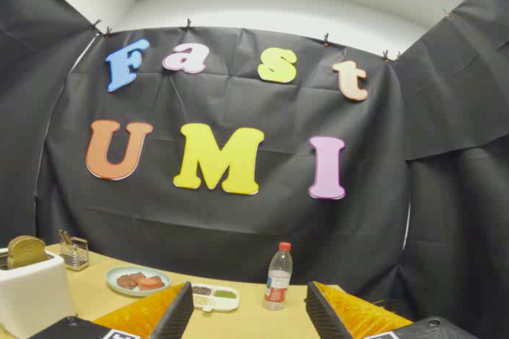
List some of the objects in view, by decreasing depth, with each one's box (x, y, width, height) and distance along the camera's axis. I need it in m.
yellow letter M: [173, 123, 91, 72], 0.973 m
orange letter U: [86, 120, 67, 60], 0.872 m
plastic bottle: [264, 242, 29, 69], 0.571 m
white plate: [192, 282, 48, 30], 0.549 m
metal wire basket: [60, 237, 29, 34], 0.531 m

